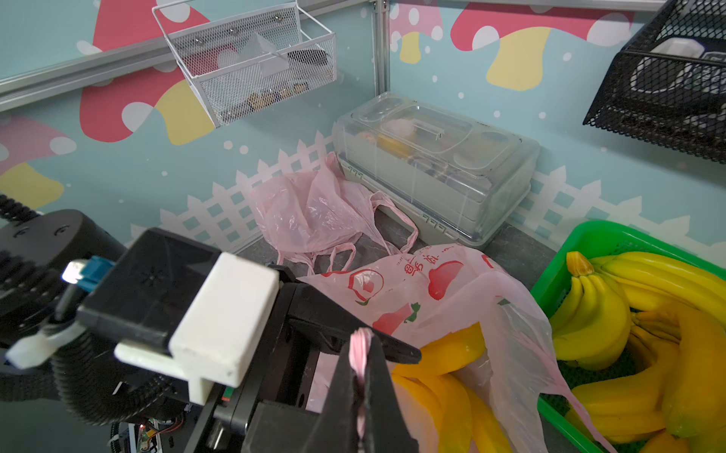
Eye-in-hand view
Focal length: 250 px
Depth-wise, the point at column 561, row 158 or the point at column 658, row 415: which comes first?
the point at column 658, row 415
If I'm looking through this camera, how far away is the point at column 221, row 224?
676 mm
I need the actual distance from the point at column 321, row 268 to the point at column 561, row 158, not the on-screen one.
547 mm
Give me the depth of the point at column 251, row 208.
711 mm
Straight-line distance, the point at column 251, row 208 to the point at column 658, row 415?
814 mm
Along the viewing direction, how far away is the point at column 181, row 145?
528 mm
